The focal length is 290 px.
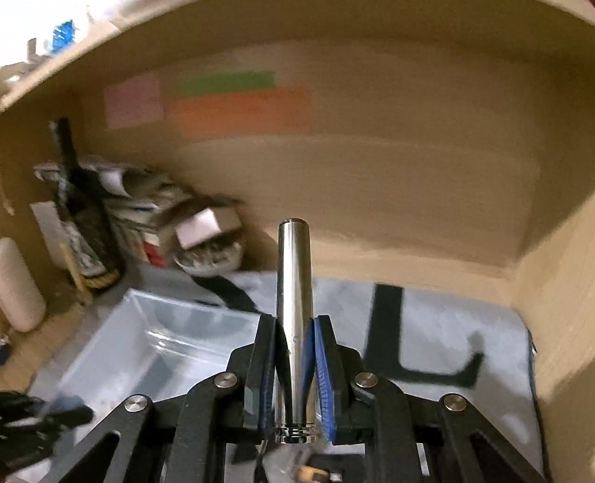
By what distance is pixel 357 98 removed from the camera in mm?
317

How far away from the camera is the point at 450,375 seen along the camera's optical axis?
0.853ft

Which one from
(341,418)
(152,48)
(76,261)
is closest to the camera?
(341,418)

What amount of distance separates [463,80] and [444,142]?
8.4 centimetres

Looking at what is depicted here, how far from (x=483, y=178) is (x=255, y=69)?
1.066ft

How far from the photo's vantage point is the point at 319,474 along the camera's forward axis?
7.06 inches

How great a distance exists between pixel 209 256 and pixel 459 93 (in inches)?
15.29

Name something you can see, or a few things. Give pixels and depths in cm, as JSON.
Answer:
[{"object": "metal tube", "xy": [293, 300], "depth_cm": 11.5}]

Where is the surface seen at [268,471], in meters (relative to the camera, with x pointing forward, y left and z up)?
(0.189, 0.024, -0.195)

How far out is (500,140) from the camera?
0.916 feet

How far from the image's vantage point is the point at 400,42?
0.262 metres

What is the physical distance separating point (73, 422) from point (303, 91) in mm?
432

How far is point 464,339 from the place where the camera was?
0.294 meters

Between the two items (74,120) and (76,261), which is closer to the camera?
(76,261)

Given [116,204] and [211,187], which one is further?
[211,187]

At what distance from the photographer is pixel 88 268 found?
32.7cm

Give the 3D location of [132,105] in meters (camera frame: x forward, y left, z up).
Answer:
(0.398, 0.279, 0.237)

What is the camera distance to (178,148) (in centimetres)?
42.0
